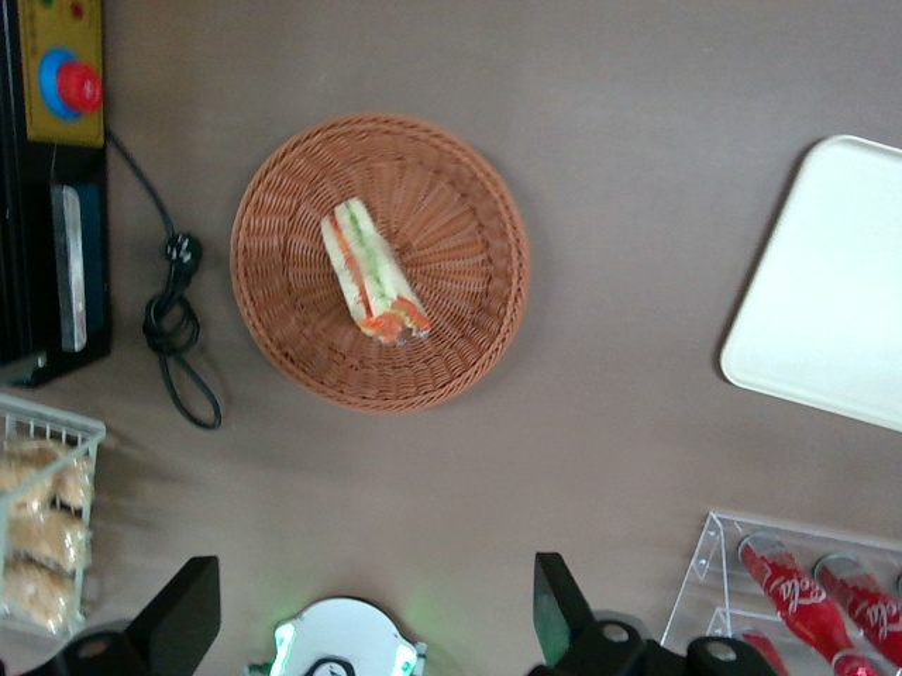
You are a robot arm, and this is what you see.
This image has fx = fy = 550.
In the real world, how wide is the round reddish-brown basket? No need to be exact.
297 millimeters

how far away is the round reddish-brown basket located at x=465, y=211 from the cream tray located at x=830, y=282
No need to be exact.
383 millimeters

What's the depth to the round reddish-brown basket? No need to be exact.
561 millimeters

